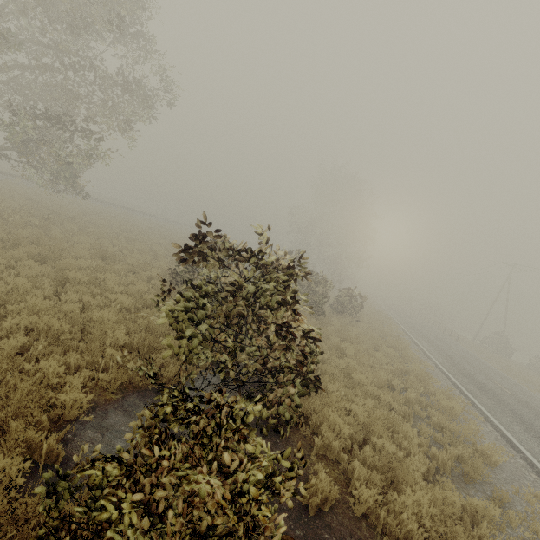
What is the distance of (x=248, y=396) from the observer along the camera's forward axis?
579 centimetres

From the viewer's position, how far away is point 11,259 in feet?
28.9

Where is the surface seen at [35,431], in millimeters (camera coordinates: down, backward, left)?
(2106, -3625, 3068)

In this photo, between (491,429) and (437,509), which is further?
(491,429)

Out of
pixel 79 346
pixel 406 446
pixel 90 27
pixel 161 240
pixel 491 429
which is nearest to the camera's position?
pixel 79 346

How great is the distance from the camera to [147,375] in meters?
5.15

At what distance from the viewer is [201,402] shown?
265cm

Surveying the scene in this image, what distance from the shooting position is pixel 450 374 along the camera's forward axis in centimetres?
1530

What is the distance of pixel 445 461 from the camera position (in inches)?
251

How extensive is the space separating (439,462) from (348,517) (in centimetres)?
317

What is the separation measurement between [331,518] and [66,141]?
53.2ft

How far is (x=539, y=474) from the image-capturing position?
7.81 metres

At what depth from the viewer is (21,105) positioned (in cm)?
1590

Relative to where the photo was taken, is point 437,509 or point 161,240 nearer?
point 437,509

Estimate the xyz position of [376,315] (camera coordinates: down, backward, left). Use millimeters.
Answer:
(4363, -26852, -10297)

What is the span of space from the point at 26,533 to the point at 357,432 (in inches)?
229

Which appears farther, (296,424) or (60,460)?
(296,424)

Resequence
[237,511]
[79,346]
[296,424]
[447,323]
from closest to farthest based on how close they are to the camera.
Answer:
[237,511] < [296,424] < [79,346] < [447,323]

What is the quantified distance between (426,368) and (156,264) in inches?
628

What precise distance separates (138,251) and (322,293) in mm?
10769

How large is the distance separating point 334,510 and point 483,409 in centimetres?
1038

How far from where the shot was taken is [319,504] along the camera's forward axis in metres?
4.50
